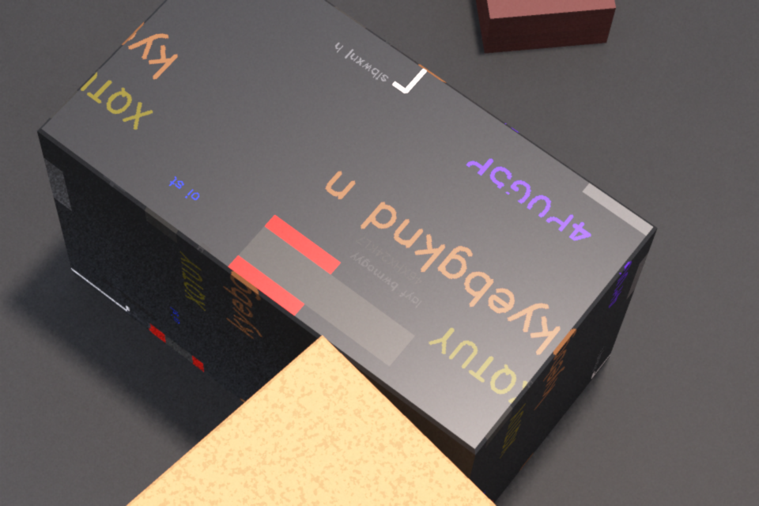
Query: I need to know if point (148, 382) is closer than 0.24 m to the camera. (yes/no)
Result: no
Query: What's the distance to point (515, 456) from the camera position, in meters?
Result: ~0.492 m
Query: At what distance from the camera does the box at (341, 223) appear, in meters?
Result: ~0.455 m
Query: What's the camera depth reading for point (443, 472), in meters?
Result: ~0.412 m
